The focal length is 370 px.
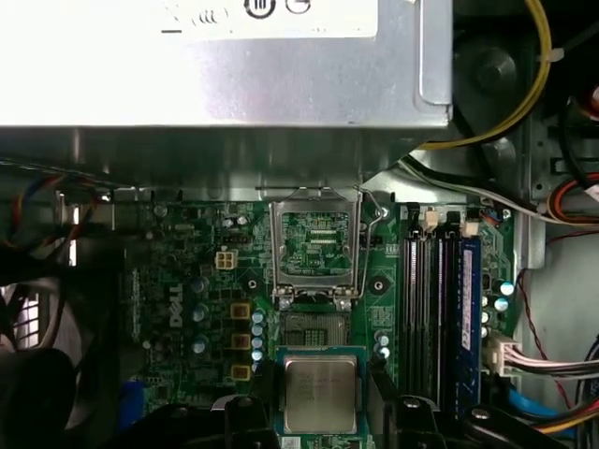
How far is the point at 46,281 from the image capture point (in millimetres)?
138

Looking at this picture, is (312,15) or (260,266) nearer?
(312,15)

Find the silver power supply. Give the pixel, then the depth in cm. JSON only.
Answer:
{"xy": [226, 65], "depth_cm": 8.0}

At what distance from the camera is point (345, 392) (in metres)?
0.149

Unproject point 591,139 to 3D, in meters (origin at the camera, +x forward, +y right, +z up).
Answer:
(0.220, 0.176, 0.054)

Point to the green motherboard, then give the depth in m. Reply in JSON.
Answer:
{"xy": [188, 299], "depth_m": 0.223}

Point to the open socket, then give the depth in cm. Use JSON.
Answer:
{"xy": [314, 329], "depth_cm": 22.0}

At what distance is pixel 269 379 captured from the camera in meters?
0.137

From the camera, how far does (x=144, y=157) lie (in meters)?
0.123

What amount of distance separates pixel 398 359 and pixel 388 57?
186mm

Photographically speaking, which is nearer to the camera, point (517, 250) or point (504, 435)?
point (504, 435)

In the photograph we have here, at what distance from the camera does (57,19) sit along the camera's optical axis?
80mm

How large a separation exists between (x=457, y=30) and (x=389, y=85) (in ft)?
0.618

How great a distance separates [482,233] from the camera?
0.718ft

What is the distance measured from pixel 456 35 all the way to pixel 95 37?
0.710 feet

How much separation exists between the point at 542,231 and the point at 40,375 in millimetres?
260

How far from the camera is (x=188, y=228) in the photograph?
0.223 meters

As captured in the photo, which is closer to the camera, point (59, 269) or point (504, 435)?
point (504, 435)

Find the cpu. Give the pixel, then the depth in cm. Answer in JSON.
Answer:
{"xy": [320, 394], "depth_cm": 14.9}

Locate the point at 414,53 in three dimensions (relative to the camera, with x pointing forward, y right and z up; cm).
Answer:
(7.8, 2.5, 3.7)

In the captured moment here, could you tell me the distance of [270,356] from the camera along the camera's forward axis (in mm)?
220
